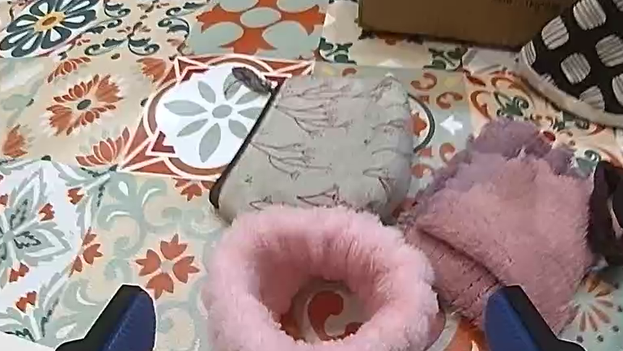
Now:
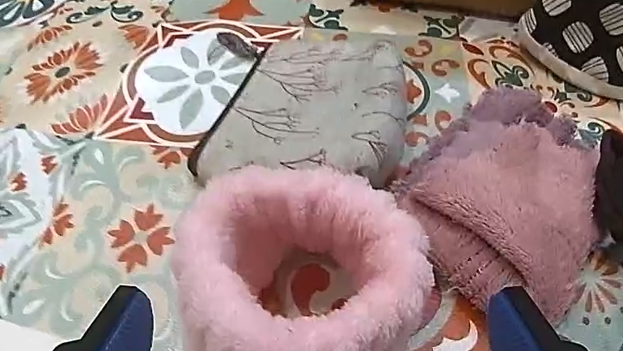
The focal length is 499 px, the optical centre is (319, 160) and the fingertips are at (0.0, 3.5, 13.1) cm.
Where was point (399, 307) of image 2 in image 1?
[407, 332]
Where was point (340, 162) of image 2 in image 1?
[352, 198]
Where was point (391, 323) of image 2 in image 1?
[399, 346]
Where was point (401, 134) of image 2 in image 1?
[408, 168]
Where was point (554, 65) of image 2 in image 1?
[553, 95]
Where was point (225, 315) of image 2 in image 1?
[253, 342]
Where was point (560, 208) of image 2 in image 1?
[555, 237]
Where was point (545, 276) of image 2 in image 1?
[540, 299]
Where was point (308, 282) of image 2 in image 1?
[323, 307]
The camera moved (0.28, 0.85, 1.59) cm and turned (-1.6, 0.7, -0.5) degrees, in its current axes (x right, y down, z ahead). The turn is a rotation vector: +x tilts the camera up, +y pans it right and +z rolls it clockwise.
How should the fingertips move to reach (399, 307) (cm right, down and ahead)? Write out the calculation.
Match in image 1: (407, 332)
Lens distortion: too large to triangulate
Depth ≈ 12.4 cm
Right of the camera ≈ 2.1 cm
Down from the camera ≈ 3.8 cm
Offset = (right, down, depth) − fingertips = (2.1, 3.8, 12.4) − (0.0, 3.5, 13.1) = (2.1, 0.3, -0.7) cm
Is that point where the fingertips would close? maybe
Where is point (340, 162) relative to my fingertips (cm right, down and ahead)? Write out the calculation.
Match in image 1: (352, 198)
Lens distortion: small
Without the rotation = (352, 198) rotated by (1.6, -0.7, 0.5) degrees = (346, 184)
Shift in y = 184 − 162 = 22 px
Pixels from centre = 184 − 160 = 24 px
Depth = (focal length × move down − pixels from centre × move ahead) / shift = (499 × 0.85 − 24 × 1.59) / 22 = (424.15 − 38.16) / 22 = 385.99 / 22 = 17.5 cm
Right of the camera = (x − centre x) × depth / focal length = (340 − 319) × 17.5 / 499 = 0.7 cm
Down from the camera = (y − centre y) × depth / focal length = (162 − 160) × 17.5 / 499 = 0.1 cm
Offset = (right, down, depth) − fingertips = (0.7, 0.1, 17.5) − (0.0, 3.5, 13.1) = (0.7, -3.4, 4.4) cm
Is that point where the fingertips would close? no
